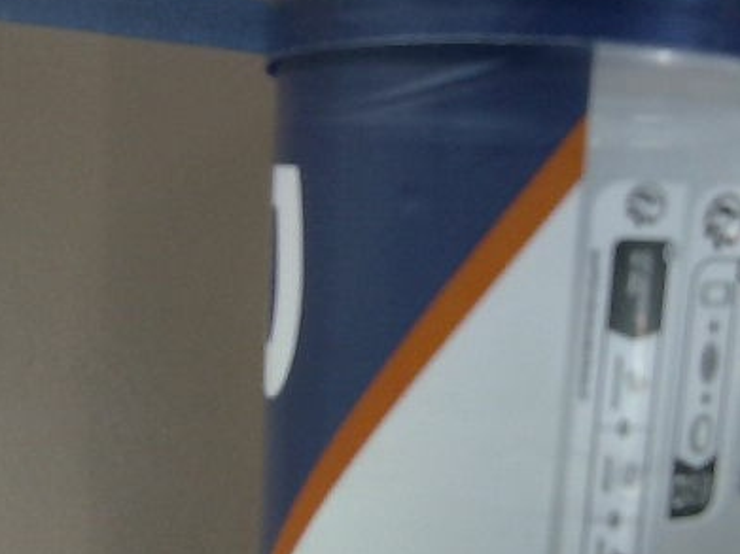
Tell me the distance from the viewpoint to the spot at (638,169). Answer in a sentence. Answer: The camera sees the spot at (638,169) at a depth of 8.7 cm.
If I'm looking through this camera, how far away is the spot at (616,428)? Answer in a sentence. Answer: The spot at (616,428) lies at roughly 9.0 cm from the camera.
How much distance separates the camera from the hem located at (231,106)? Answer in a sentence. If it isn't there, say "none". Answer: none
